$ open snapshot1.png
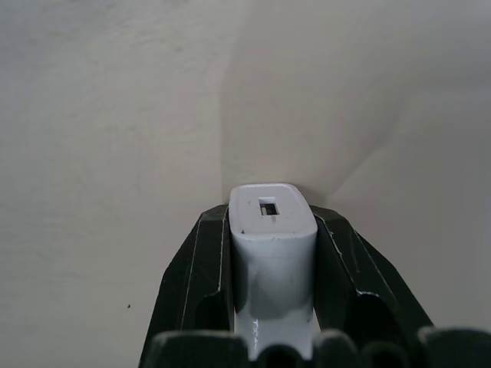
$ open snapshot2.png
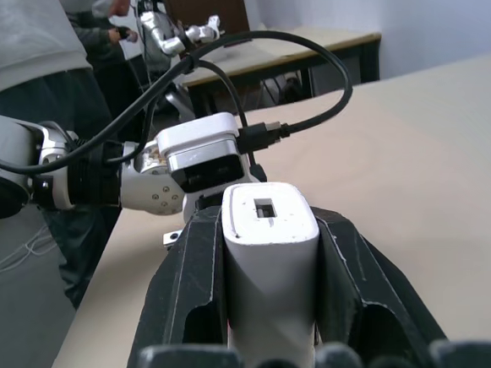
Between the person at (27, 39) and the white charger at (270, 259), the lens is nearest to the white charger.
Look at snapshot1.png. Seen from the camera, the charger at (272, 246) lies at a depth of 7 cm.
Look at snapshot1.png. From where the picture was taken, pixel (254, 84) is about 9 cm away.
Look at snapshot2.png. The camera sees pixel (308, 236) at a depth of 7 cm.
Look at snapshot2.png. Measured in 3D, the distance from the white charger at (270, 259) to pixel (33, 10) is 98 cm.
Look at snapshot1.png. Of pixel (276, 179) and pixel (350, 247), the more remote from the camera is pixel (276, 179).
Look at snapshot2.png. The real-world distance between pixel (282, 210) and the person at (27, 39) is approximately 94 cm.
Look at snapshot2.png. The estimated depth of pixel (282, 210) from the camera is 8 cm.
